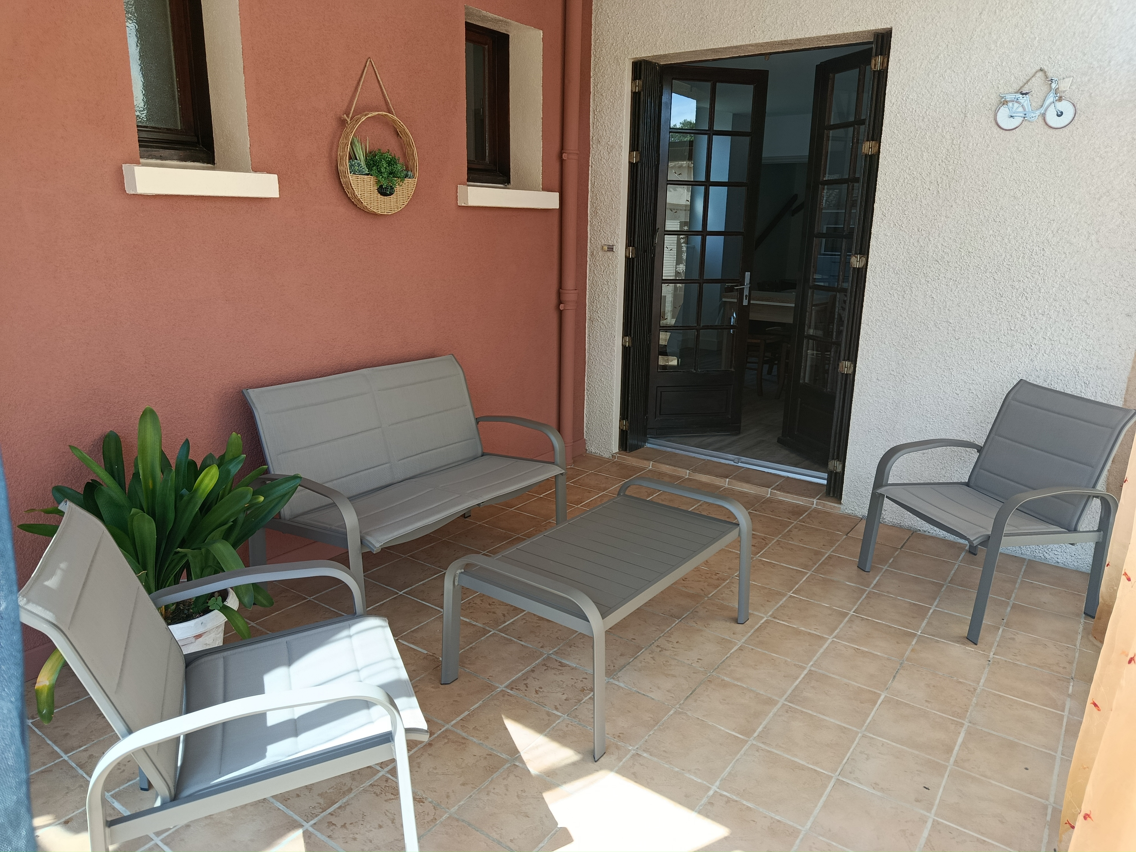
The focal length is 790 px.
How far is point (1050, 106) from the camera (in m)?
3.31
